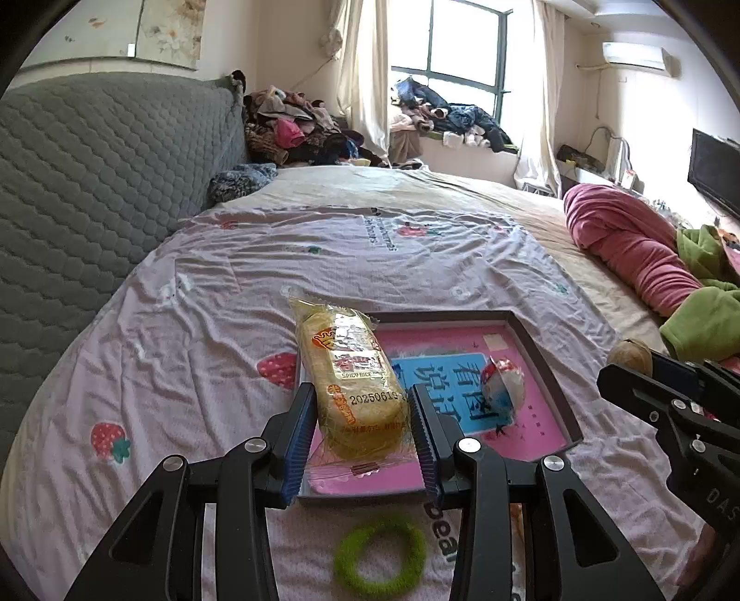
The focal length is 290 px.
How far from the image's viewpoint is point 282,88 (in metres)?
1.74

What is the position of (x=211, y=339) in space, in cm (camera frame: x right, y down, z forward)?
(-21.2, 3.0, 35.3)

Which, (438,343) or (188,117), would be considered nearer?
(438,343)

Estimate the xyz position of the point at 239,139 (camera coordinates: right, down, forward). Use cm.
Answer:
(-65.0, -91.5, 115.7)

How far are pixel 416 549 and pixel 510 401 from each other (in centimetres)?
17.5

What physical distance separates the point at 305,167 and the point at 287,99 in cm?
65.6

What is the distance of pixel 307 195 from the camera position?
916 millimetres

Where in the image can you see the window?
(463, 51)

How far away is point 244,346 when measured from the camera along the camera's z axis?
351mm

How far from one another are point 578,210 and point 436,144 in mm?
2008

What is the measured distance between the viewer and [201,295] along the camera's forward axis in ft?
1.39

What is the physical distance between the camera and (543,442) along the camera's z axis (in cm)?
25.7

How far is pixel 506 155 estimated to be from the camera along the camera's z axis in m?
2.29

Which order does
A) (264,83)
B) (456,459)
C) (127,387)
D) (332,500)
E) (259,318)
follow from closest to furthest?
(456,459) < (332,500) < (127,387) < (259,318) < (264,83)

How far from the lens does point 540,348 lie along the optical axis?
37.1cm

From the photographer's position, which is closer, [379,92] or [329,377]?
[329,377]

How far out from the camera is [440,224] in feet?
2.32

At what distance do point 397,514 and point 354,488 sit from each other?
47 millimetres

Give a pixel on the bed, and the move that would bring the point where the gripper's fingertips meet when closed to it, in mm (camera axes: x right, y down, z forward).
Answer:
(194, 333), offset (-245, -11, 228)
